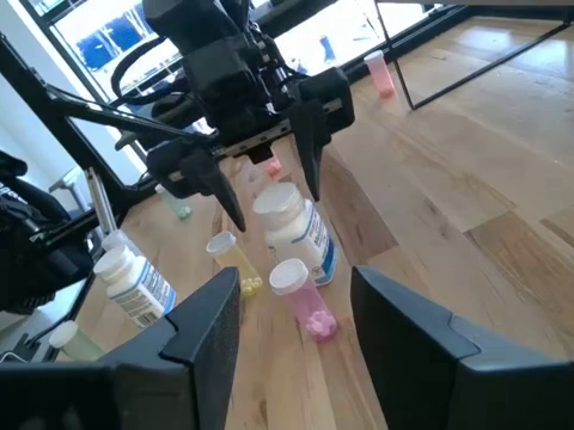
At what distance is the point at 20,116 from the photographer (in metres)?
2.343

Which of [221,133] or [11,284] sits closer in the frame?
[221,133]

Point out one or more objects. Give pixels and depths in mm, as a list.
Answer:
- small yellowish vial (227, 253): 334 mm
- bottle (292, 233): 288 mm

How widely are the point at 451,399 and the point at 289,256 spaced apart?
0.244 meters

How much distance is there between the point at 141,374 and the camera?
0.127ft

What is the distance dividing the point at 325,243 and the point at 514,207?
144mm

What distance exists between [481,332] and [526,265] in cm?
22.2

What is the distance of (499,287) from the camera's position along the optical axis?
253 millimetres

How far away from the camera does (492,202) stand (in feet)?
1.031

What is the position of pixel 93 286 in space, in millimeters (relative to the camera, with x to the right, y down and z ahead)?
(-282, 104, 547)

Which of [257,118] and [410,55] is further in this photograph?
[410,55]

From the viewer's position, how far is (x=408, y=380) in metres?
0.075

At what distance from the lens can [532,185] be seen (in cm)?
30.7

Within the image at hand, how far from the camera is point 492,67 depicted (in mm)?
495

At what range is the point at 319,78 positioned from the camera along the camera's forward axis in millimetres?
332

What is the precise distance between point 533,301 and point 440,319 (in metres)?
0.201

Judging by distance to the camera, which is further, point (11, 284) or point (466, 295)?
point (11, 284)

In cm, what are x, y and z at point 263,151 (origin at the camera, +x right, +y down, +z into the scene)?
(-2.1, -5.6, 33.9)
